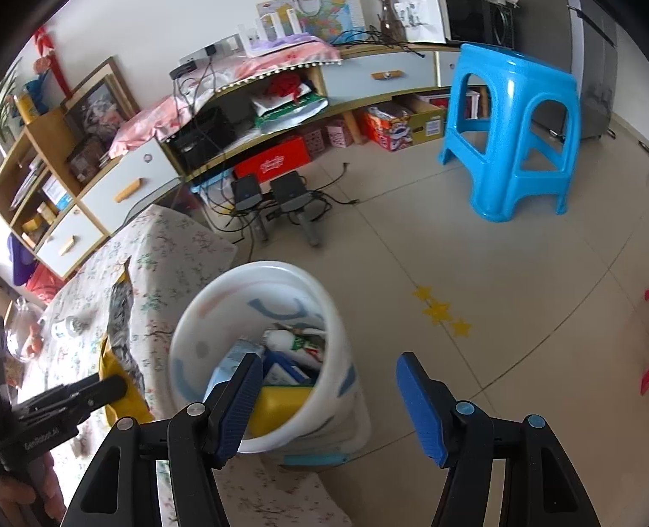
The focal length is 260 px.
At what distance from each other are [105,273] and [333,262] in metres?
0.515

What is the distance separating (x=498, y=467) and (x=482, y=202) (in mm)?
651

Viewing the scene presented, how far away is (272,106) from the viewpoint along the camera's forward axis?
75.8 cm

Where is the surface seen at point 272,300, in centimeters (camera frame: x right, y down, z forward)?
(-6.3, 4.5, 31.1)

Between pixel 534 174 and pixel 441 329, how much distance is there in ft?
1.627

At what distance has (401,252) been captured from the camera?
2.042 ft

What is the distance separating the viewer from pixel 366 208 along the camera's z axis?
74.2 centimetres

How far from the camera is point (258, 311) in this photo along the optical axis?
1.064ft

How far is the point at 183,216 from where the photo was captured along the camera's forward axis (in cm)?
47.4

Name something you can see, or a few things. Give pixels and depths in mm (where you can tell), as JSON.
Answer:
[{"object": "glass jar", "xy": [24, 335]}, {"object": "bucket", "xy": [261, 297], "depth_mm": 306}]

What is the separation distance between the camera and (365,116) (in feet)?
2.975

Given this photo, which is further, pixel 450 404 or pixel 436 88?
pixel 436 88

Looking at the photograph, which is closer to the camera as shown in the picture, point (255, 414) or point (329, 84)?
point (255, 414)

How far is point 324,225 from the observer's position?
2.428 feet

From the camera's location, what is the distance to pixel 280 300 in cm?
31.0

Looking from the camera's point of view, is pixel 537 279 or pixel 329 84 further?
pixel 329 84

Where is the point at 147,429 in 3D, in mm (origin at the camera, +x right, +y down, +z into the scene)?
(-60, 53, 59)

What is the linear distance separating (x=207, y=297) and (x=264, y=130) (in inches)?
26.66
